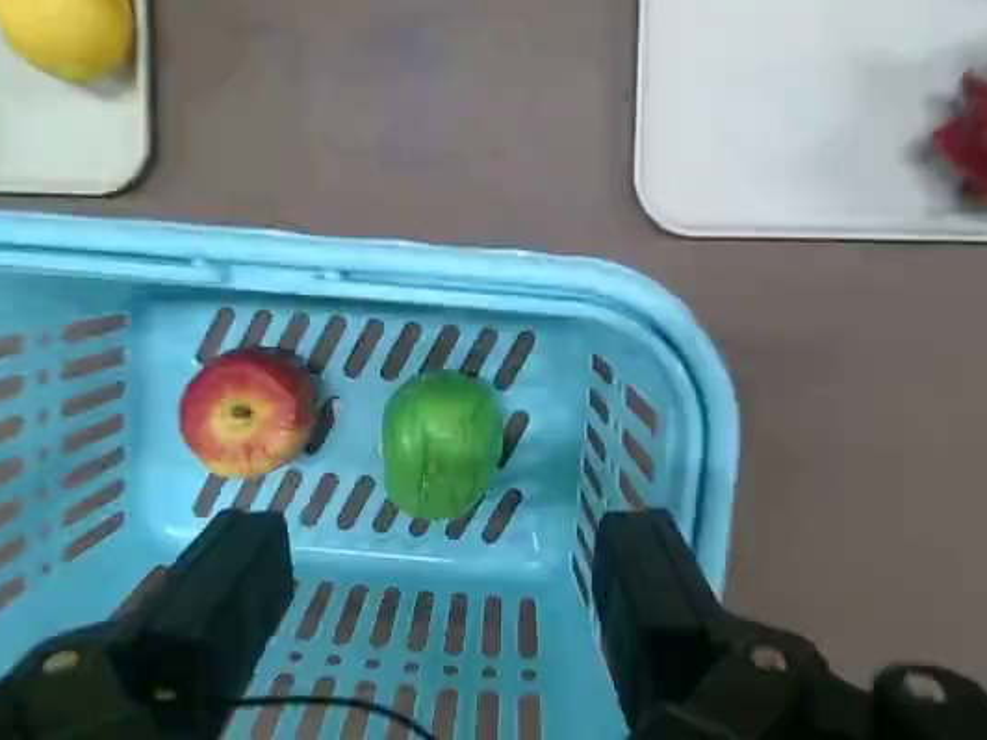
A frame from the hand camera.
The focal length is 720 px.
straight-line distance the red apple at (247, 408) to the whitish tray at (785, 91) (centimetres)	33.4
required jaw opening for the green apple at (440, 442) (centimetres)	6.0
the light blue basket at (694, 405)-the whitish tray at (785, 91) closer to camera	light blue basket
